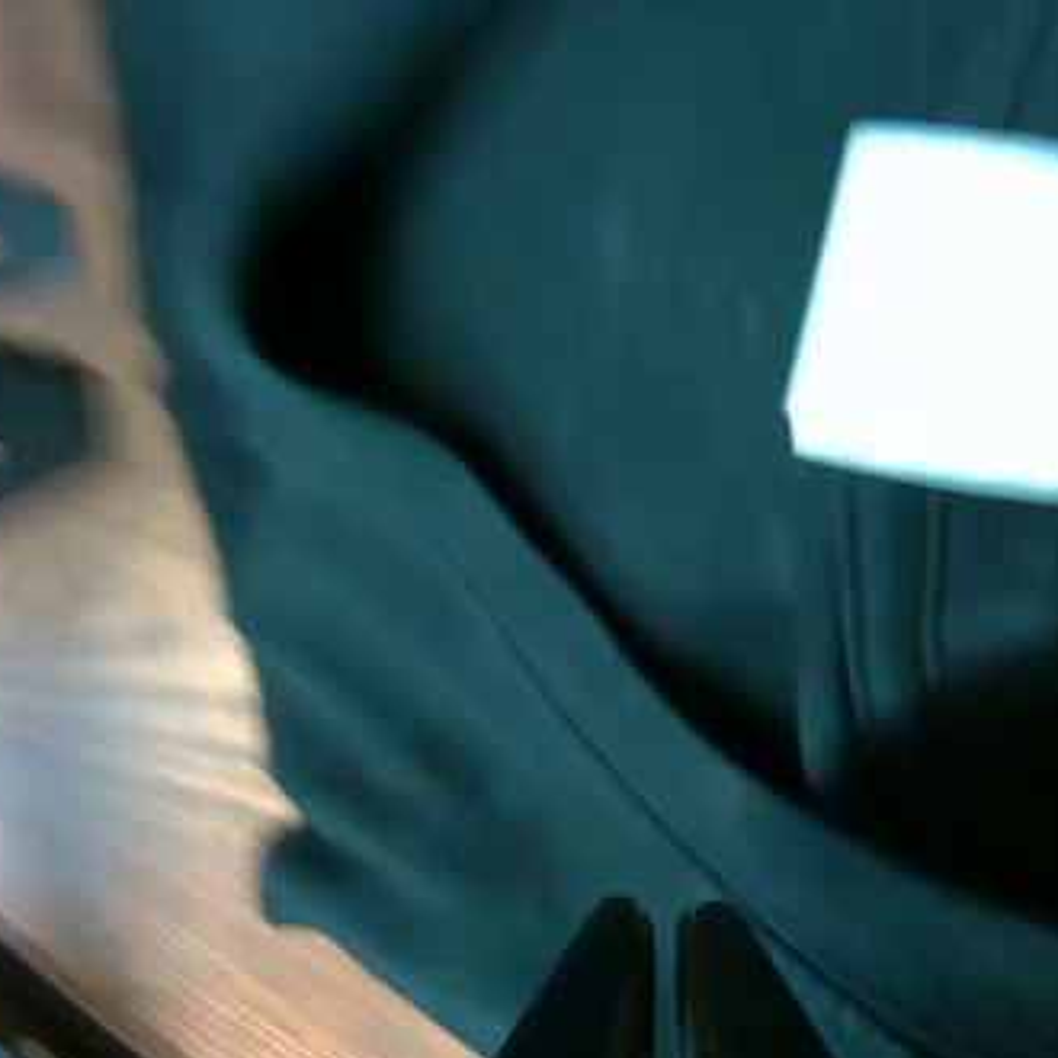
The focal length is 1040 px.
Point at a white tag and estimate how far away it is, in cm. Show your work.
Position in the image: (1024, 245)
Edge pixels: (972, 489), (1042, 140)
Span in pixels = √((1042 − 972)² + (489 − 140)²) = 356 px
Real span ≈ 4.5 cm
Depth = focal length × real span / span in pixels = 1040 × 4.5 / 356 = 13.1 cm
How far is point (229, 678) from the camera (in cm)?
27.1
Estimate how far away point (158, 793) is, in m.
0.314
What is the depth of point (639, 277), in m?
0.166
